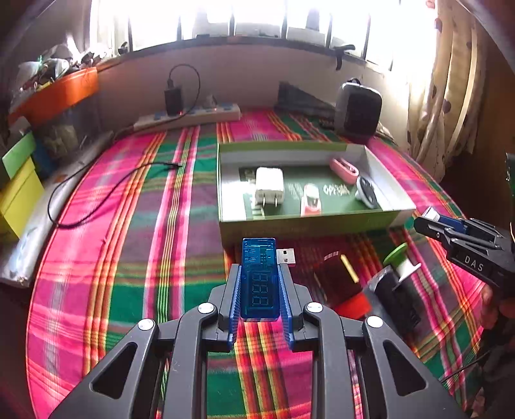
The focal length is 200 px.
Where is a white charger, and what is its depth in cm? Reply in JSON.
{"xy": [269, 186], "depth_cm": 22.0}
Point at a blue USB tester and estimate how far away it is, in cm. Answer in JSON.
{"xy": [259, 277], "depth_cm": 10.8}
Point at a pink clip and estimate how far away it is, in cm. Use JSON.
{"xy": [344, 168], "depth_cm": 26.3}
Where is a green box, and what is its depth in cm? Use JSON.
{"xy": [306, 222], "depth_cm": 17.8}
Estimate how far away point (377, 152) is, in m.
0.380
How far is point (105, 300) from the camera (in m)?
0.135
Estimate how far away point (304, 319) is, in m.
0.073
